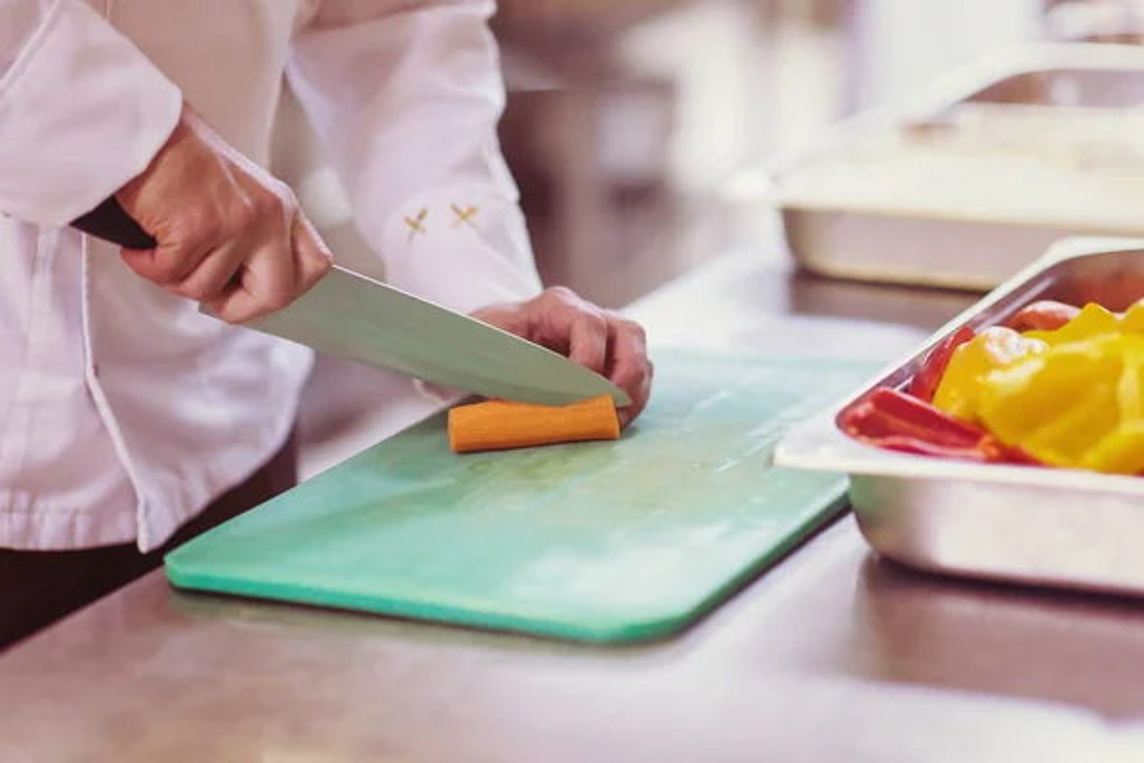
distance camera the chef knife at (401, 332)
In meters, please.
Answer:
1.51 meters, roughly.
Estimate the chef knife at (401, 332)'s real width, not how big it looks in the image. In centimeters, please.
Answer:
About 4 centimeters, judging by the image.
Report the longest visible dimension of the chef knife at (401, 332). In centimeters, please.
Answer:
About 34 centimeters, I think.
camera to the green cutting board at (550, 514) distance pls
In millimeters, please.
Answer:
Looks like 1447 millimeters.
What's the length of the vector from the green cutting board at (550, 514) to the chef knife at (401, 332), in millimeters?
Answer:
Close to 150 millimeters.
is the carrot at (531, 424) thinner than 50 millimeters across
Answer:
yes
